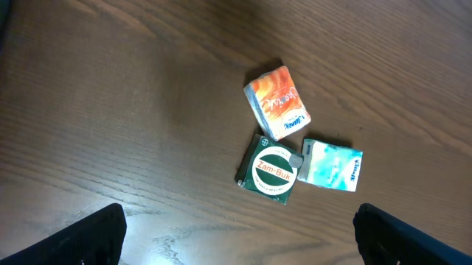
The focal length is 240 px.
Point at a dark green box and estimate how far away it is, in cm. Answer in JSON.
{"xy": [271, 165], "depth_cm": 27.3}
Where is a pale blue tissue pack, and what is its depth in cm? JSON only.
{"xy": [330, 170], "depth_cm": 28.8}
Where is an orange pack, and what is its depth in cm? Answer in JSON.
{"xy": [279, 110], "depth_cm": 26.9}
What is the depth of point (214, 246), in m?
0.281
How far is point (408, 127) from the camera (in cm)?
35.8
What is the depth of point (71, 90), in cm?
24.0
